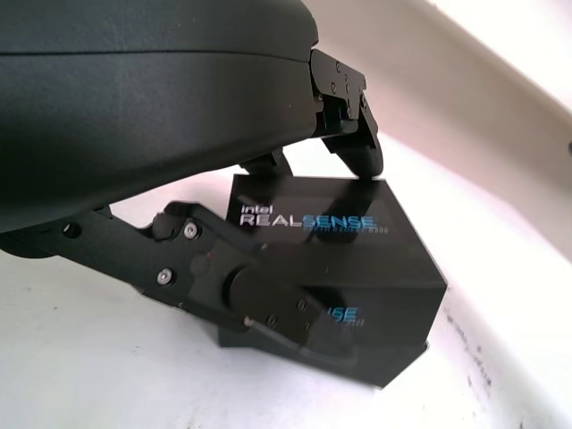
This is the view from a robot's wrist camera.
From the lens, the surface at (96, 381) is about 0.115 meters away.
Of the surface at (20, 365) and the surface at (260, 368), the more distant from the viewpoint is the surface at (260, 368).
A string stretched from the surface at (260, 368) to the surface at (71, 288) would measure 0.082 meters.
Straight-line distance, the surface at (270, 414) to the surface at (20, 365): 0.089 meters.
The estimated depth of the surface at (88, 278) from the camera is 0.136 meters.
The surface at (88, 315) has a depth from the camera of 0.126 meters.
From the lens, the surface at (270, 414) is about 0.139 meters away.
